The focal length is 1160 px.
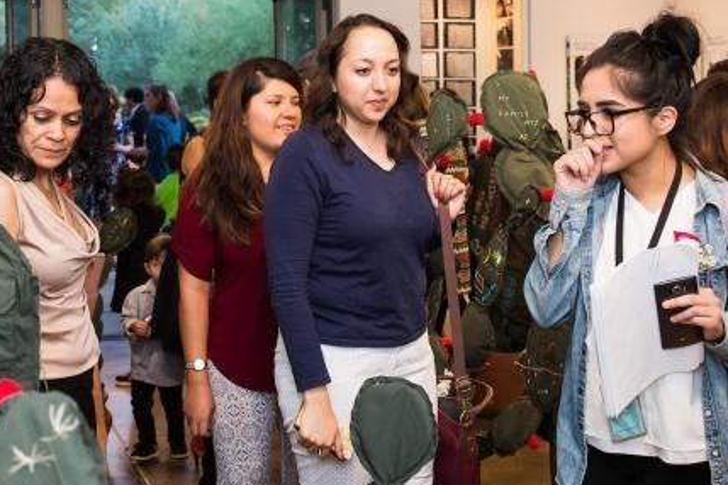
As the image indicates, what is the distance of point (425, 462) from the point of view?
2.91 feet

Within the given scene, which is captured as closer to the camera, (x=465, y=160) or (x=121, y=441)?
(x=465, y=160)

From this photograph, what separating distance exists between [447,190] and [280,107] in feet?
1.80

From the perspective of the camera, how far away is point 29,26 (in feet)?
24.6

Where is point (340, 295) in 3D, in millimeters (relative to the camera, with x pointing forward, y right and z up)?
(2282, -47, -102)

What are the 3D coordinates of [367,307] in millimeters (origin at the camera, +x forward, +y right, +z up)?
(2284, 5, -125)

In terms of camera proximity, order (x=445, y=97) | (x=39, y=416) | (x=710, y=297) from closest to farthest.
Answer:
(x=39, y=416), (x=710, y=297), (x=445, y=97)

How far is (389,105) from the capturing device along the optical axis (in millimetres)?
2317

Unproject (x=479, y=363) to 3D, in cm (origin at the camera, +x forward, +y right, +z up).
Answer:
(300, 29, -30)

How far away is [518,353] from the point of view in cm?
365

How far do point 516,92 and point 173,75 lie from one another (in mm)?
6219

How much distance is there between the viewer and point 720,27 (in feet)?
27.6

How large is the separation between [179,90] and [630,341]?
23.7ft

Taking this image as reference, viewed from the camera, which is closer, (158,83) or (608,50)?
(608,50)

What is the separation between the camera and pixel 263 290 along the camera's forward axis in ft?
8.63

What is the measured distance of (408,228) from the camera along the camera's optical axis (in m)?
2.32

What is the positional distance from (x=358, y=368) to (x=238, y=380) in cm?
45

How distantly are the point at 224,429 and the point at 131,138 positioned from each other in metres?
6.33

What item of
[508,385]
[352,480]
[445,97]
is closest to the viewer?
[352,480]

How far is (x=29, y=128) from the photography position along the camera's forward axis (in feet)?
7.02

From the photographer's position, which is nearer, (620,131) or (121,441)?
(620,131)

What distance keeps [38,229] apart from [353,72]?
68 cm

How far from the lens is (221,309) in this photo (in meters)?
2.66
